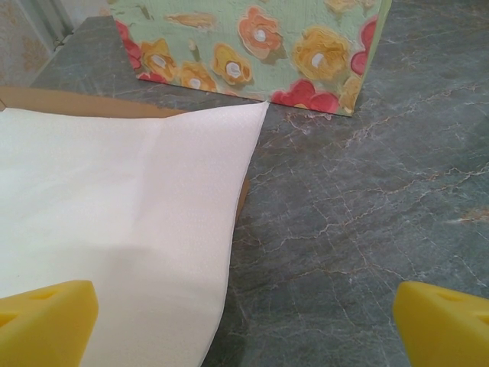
EE-frame delta to the floral gift bag at column 252, row 46:
Right by 0.5cm, up by 6.7cm, forward by 18.2cm.
the white napkin at column 114, row 229 ahead of fingertips along the gripper's pointing direction:
4.8cm.
lateral correction for the white napkin at column 114, row 229:
Left by 6.2cm.
